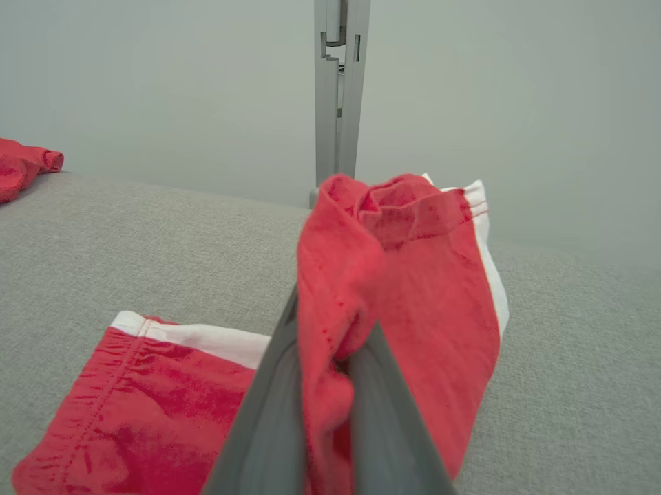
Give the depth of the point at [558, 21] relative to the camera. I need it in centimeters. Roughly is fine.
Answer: 43 cm.
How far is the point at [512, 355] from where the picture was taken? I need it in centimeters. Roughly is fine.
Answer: 23 cm.
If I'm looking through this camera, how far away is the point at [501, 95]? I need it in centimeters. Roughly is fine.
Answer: 50 cm.
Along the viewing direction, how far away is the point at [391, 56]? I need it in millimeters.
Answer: 504 mm.
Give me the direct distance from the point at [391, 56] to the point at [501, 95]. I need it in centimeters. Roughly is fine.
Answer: 17 cm.
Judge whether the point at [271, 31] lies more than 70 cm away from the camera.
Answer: Nope.
